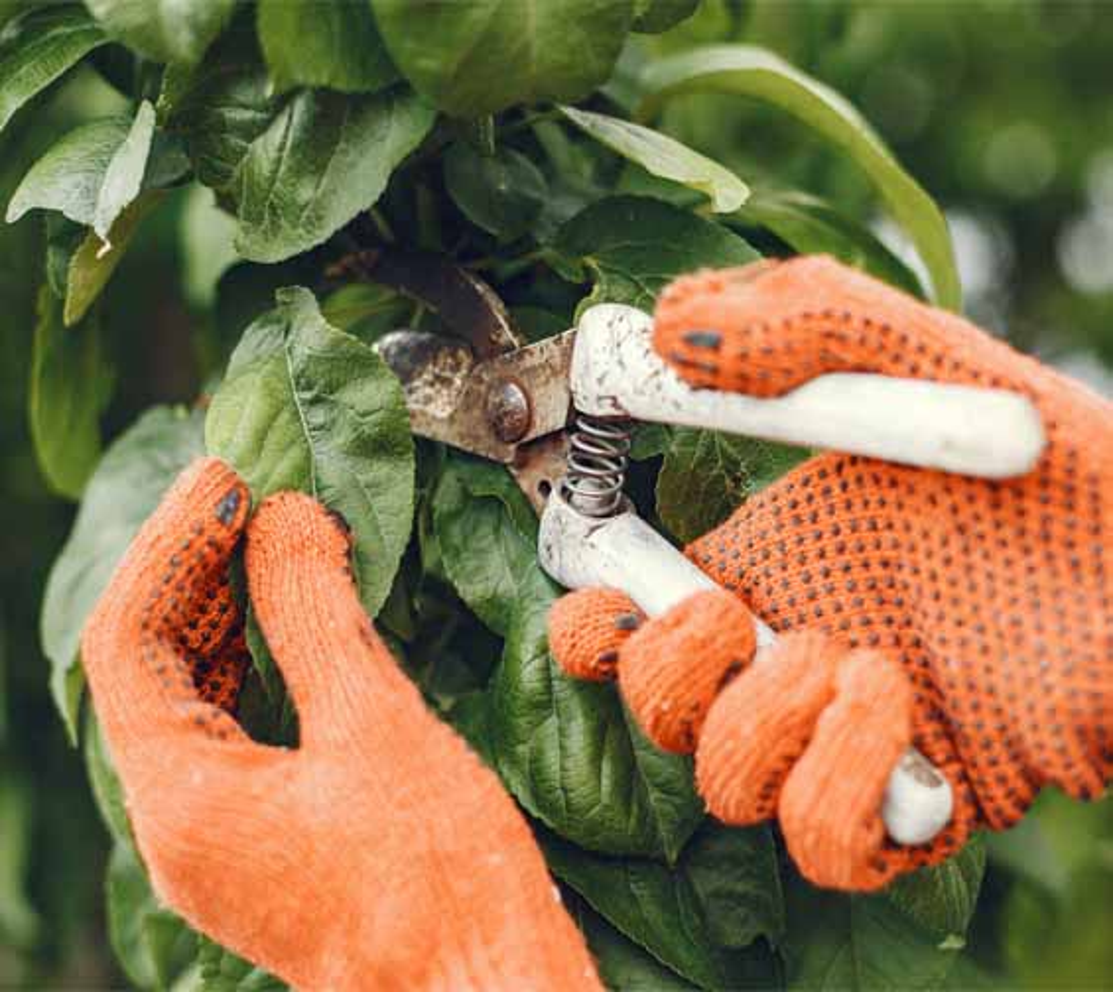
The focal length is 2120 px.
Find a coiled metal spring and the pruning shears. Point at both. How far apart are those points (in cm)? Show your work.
Coiled metal spring: at (597, 465), depth ≈ 62.8 cm
Pruning shears: at (627, 382), depth ≈ 59.4 cm
Offset across the image ≈ 2.4 cm
Depth offset = 62.8 - 59.4 = 3.4 cm
Total distance = √(offset across the image² + depth offset²) = √(2.4² + 3.4²) = 4.2 cm
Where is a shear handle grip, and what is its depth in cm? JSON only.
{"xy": [808, 406], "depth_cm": 55.0}
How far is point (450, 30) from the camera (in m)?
0.603
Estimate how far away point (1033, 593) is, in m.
0.540
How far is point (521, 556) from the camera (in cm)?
67.8
